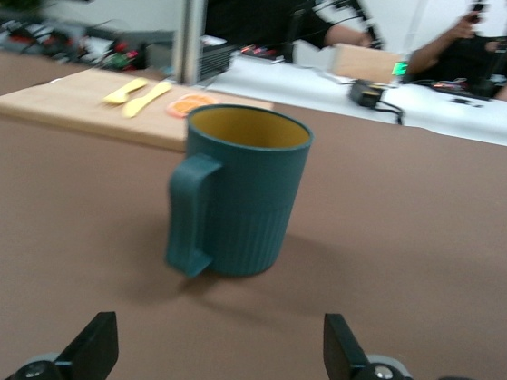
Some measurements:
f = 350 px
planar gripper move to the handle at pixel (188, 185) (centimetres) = left: 1.8, then up: 6.8
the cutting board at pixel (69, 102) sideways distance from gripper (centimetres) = left: 21.4
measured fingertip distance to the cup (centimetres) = 8.1
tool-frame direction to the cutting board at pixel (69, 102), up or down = up
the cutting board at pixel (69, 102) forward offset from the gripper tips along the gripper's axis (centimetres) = 30.3
